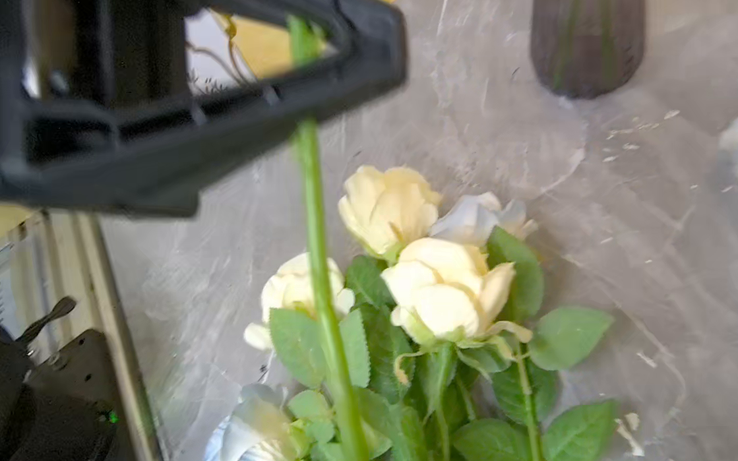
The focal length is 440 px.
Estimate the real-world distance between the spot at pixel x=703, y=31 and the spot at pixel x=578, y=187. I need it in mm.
204
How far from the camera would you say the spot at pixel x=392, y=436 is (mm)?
237
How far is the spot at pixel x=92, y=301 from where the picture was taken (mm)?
489
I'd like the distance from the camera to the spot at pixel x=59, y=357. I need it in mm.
442
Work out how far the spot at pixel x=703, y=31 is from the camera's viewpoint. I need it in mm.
385
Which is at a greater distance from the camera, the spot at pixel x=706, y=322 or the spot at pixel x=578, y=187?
spot at pixel x=578, y=187
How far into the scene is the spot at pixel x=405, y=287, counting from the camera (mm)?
255
